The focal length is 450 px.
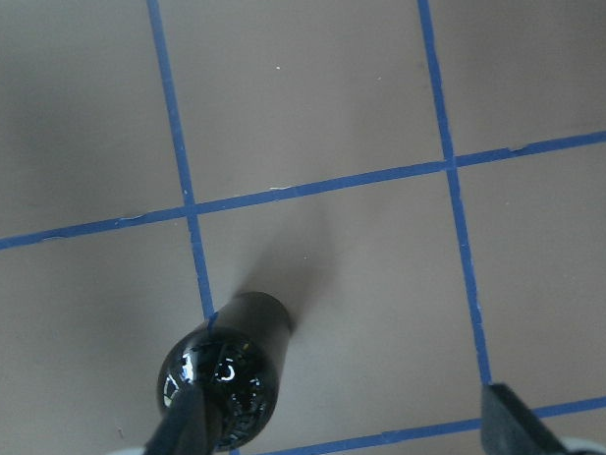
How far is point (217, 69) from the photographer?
1.361ft

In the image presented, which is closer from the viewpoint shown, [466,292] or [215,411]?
[215,411]

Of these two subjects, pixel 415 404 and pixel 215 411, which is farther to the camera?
pixel 415 404

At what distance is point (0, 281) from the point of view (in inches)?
16.90

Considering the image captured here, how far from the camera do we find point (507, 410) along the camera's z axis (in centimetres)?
12.6

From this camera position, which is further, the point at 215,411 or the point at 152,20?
the point at 152,20

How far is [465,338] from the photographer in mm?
413

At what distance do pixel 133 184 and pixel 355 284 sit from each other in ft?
0.74

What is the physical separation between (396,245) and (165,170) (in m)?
0.22

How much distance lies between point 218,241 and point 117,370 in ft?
0.51

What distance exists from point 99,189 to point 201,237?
10.5cm

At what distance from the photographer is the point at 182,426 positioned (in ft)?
0.40

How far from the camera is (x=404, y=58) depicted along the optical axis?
0.41m

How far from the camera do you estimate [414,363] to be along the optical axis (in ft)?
1.36

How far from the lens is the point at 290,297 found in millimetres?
419

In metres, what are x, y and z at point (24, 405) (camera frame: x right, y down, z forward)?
(-0.265, 0.169, 0.432)

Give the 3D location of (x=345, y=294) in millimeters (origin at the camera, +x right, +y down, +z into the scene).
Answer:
(39, 61, 416)

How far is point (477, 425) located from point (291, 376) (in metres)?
0.18

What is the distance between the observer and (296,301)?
419 mm

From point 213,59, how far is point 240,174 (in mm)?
107

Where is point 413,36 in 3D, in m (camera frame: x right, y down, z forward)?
(0.099, -0.172, 0.407)
